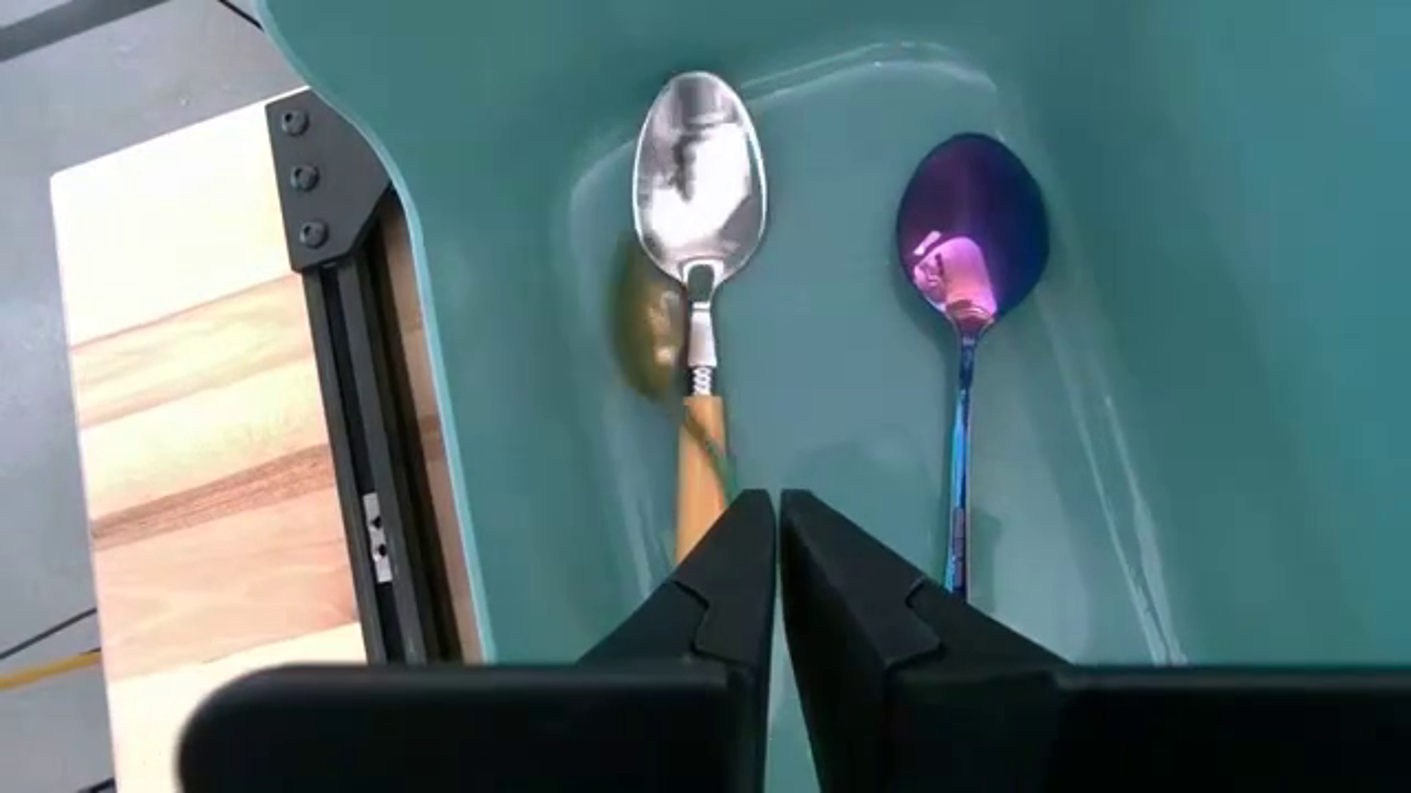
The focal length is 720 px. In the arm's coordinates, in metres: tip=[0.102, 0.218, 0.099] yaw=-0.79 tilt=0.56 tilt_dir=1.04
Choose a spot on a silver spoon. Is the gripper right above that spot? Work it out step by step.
Silver spoon: at (697, 168)
Spot straight below the gripper: (804, 534)
Offset right in the image ≈ -0.029 m
Offset up in the image ≈ 0.110 m
Image right, in the arm's axes = (cos(yaw), sin(yaw)) = (cos(-0.79), sin(-0.79)) = (0.704, -0.710)
Image up, in the arm's axes = (-sin(yaw), cos(yaw)) = (0.710, 0.704)
Move = offset right × image right + offset up × image up = -0.029 × (0.704, -0.710) + 0.110 × (0.710, 0.704) = (0.058, 0.098) m
New position = tip + move = (0.102, 0.218) + (0.058, 0.098) = (0.160, 0.316) m
Distance to move = √(0.058² + 0.098²) = 0.114 m
Lined up (within 0.02 m)? 0.114 ≥ 0.02, so no
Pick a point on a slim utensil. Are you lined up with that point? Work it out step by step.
Slim utensil: at (973, 219)
Spot straight below the gripper: (804, 534)
Offset right in the image ≈ 0.052 m
Offset up in the image ≈ 0.088 m
Image right, in the arm's axes = (cos(yaw), sin(yaw)) = (cos(-0.79), sin(-0.79)) = (0.704, -0.710)
Image up, in the arm's axes = (-sin(yaw), cos(yaw)) = (0.710, 0.704)
Move = offset right × image right + offset up × image up = 0.052 × (0.704, -0.710) + 0.088 × (0.710, 0.704) = (0.099, 0.025) m
New position = tip + move = (0.102, 0.218) + (0.099, 0.025) = (0.201, 0.243) m
Distance to move = √(0.099² + 0.025²) = 0.102 m
Lined up (within 0.02 m)? 0.102 ≥ 0.02, so no
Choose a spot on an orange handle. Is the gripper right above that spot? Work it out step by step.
Orange handle: at (697, 476)
Spot straight below the gripper: (804, 534)
Offset right in the image ≈ -0.030 m
Offset up in the image ≈ 0.015 m
Image right, in the arm's axes = (cos(yaw), sin(yaw)) = (cos(-0.79), sin(-0.79)) = (0.704, -0.710)
Image up, in the arm's axes = (-sin(yaw), cos(yaw)) = (0.710, 0.704)
Move = offset right × image right + offset up × image up = -0.030 × (0.704, -0.710) + 0.015 × (0.710, 0.704) = (-0.010, 0.032) m
New position = tip + move = (0.102, 0.218) + (-0.010, 0.032) = (0.092, 0.250) m
Distance to move = √((-0.010)² + 0.032²) = 0.034 m
Lined up (within 0.02 m)? 0.034 ≥ 0.02, so no
